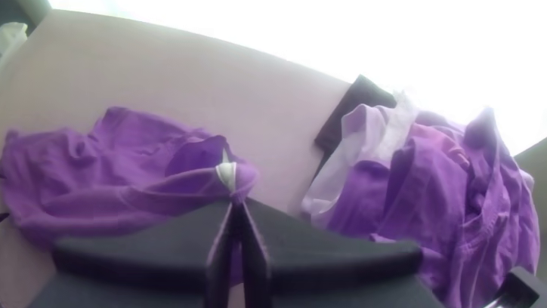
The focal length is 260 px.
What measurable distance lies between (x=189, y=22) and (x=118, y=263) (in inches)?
22.72

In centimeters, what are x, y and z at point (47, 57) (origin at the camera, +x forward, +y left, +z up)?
(44.3, 57.6, 24.3)

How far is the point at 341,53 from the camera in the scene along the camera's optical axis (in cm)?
47.9

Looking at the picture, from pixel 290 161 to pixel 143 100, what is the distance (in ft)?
0.917

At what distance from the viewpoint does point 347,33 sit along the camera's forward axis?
1.567 feet

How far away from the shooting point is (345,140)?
36.3 centimetres

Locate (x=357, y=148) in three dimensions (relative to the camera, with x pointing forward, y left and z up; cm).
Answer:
(32.8, -11.0, 0.6)

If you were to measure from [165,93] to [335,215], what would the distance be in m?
0.350

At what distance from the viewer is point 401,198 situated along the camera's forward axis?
0.191 m

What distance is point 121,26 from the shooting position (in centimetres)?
47.9

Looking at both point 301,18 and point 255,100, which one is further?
point 301,18

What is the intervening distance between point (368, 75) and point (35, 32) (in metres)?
0.939

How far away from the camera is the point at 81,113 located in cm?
40.1

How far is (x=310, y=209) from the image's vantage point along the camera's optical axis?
13.78 inches

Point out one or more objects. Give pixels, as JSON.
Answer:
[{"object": "shirt", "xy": [96, 189]}]

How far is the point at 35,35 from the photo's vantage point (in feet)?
1.546

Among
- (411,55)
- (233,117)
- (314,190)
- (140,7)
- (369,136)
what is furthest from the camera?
(140,7)

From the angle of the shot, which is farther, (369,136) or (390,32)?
(390,32)
